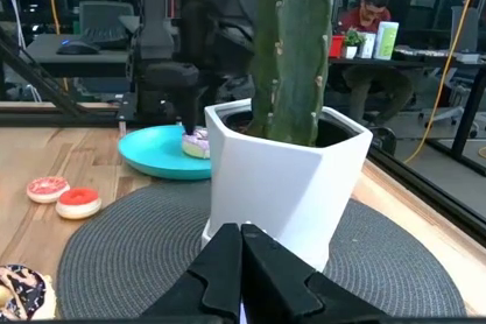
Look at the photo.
1. what correction lines the end effector up with the brown donut? horizontal and vertical
A) 16 centimeters to the right and 13 centimeters down B) 16 centimeters to the left and 13 centimeters down C) 16 centimeters to the right and 13 centimeters up D) 16 centimeters to the left and 13 centimeters up
B
2. how far is the brown donut in front of gripper along the direction its pointing
A) 14 centimeters B) 30 centimeters
A
3. From the wrist camera, does the white pot at (282, 183) show up left or right of the gripper?
A) right B) left
A
4. Is the white pot at (282, 183) beyond where the jaws end up after a 10 centimeters advance along their pointing direction?
A) Yes B) No
A
